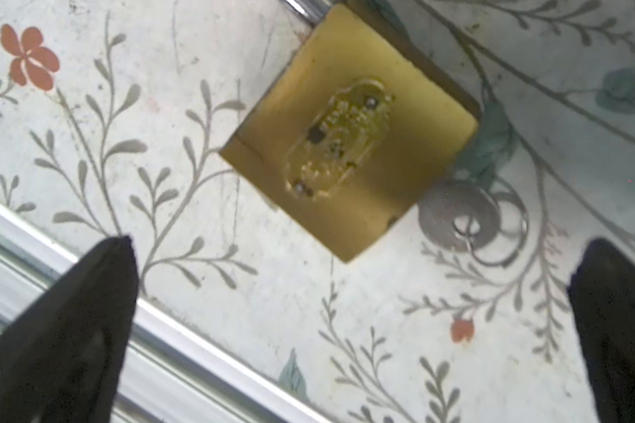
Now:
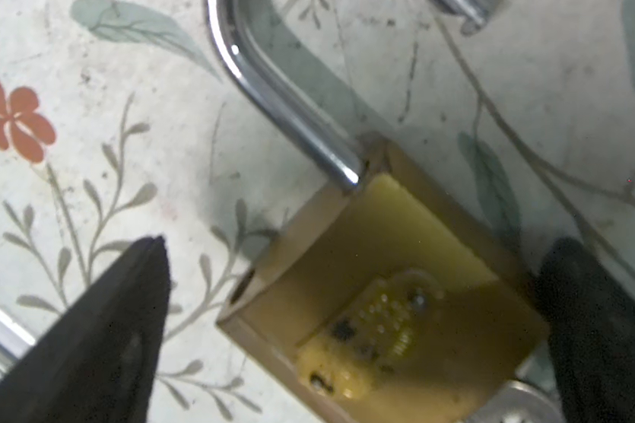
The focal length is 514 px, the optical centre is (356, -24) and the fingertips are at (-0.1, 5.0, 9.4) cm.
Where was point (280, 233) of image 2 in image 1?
[238, 99]
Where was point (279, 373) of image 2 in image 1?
[268, 190]
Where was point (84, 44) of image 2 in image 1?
out of view
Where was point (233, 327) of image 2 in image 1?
[231, 150]
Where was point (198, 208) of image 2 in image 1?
[173, 96]
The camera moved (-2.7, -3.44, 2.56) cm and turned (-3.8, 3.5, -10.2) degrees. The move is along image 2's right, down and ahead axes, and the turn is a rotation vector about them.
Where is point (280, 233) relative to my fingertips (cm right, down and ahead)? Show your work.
Same point in image 1: (238, 99)
Lens distortion: small
Without the rotation = (238, 99) rotated by (3.8, -3.5, 10.2) degrees = (189, 40)
Shift in y = 40 - 233 = -193 px
Pixels from centre = 40 - (-24) = 64 px
Depth = (focal length * move down - pixels from centre * move ahead) / shift = (514 * (-3.44) - 64 * 2.56) / (-193) = (-1768.16 - 163.84) / (-193) = -1932 / (-193) = 10.0 cm
Right of the camera ~ -1.5 cm
Down from the camera ~ 4.7 cm
Offset = (right, down, depth) - fingertips = (-1.5, 4.7, 10.0) - (-0.1, 5.0, 9.4) = (-1.4, -0.3, 0.6) cm
Would the fingertips close on that exact spot? maybe
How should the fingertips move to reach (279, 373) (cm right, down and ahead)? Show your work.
Same point in image 1: (268, 190)
Lens distortion: small
Without the rotation = (268, 190) rotated by (3.8, -3.5, 10.2) degrees = (205, 133)
Shift in y = 133 - 373 = -240 px
Pixels from centre = 133 - (-24) = 157 px
Depth = (focal length * move down - pixels from centre * move ahead) / shift = (514 * (-3.44) - 157 * 2.56) / (-240) = (-1768.16 - 401.92) / (-240) = -2170.08 / (-240) = 9.0 cm
Right of the camera ~ -1.3 cm
Down from the camera ~ 6.6 cm
Offset = (right, down, depth) - fingertips = (-1.3, 6.6, 9.0) - (-0.1, 5.0, 9.4) = (-1.2, 1.6, -0.4) cm
Would the fingertips close on that exact spot? maybe
